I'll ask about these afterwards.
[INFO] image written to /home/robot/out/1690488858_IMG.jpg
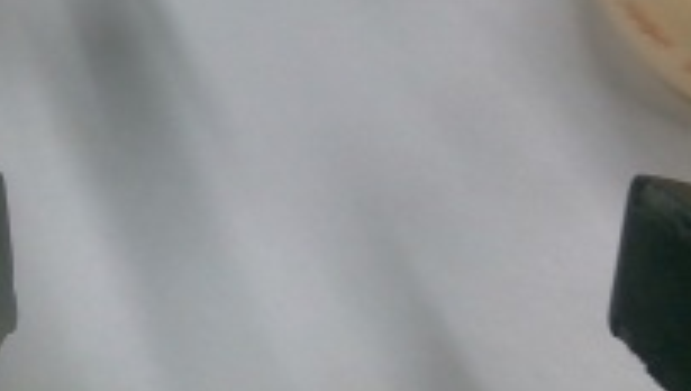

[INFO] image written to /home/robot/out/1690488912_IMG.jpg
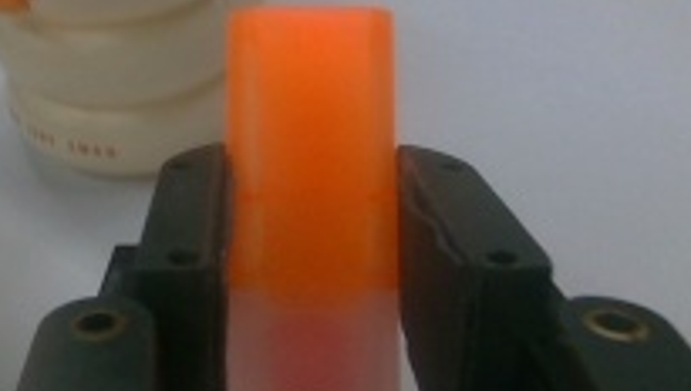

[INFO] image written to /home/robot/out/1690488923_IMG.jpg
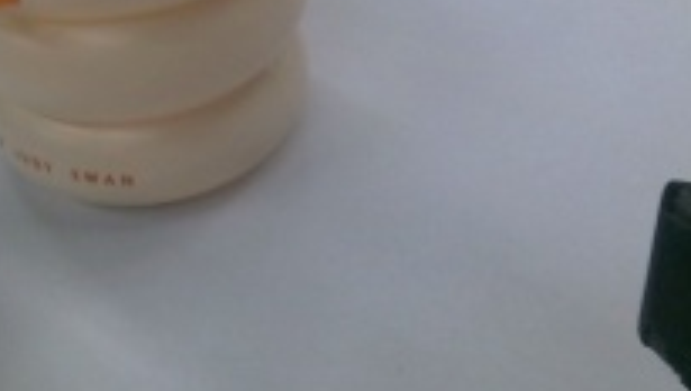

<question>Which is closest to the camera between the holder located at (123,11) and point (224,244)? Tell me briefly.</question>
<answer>The holder located at (123,11) sits closer.</answer>
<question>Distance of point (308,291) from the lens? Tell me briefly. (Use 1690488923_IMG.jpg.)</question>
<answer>Depth: 19.4 cm.</answer>
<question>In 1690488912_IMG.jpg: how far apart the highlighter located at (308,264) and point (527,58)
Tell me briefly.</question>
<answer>Around 25.5 cm.</answer>
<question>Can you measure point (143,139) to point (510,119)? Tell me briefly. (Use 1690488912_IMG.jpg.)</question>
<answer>I'd say 13.9 cm.</answer>
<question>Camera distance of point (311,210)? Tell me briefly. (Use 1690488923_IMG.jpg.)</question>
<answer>Roughly 21.3 cm from the viewpoint.</answer>
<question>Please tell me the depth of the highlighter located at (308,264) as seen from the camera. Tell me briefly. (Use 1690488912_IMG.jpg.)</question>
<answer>Its depth is about 8.6 cm.</answer>
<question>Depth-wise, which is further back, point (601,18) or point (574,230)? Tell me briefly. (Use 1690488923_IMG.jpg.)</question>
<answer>That would be point (601,18).</answer>
